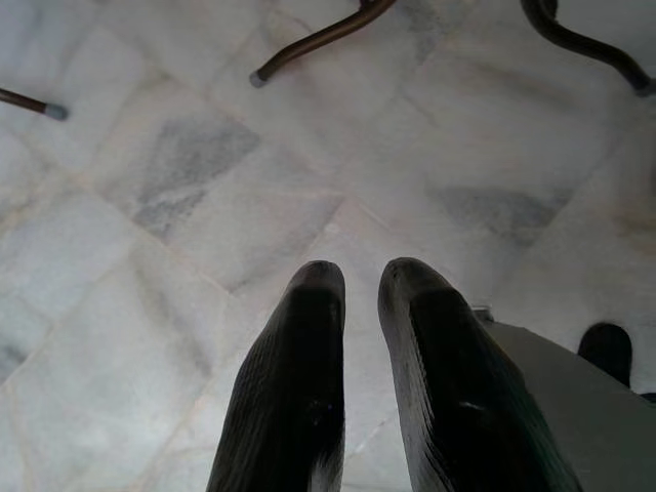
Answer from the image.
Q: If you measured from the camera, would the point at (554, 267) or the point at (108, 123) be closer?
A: point at (554, 267)
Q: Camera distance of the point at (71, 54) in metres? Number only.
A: 0.838
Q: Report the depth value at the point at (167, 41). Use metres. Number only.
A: 0.812
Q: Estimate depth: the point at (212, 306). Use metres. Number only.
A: 0.705
